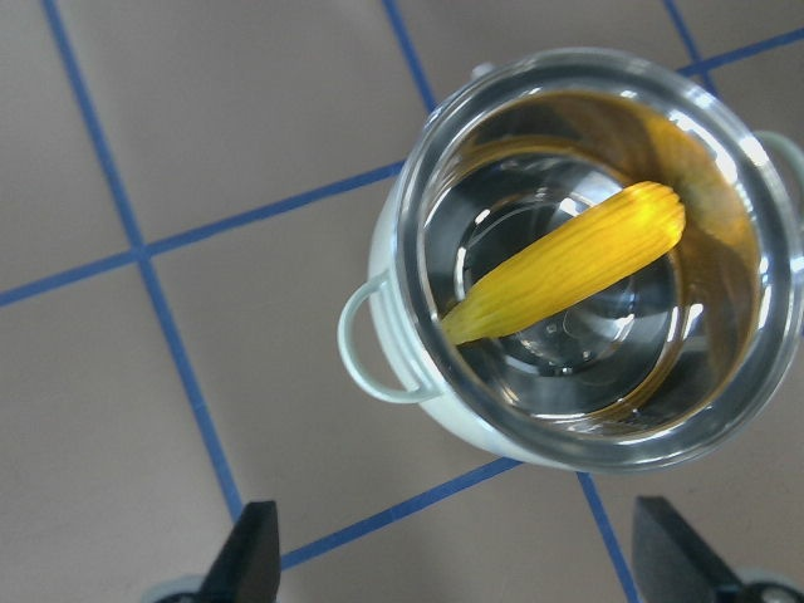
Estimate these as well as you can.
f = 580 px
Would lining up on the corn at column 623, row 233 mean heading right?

yes

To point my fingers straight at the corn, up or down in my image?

Head up to aim at the corn.

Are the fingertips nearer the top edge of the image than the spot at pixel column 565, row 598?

Yes.

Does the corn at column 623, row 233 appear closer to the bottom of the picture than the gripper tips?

No.

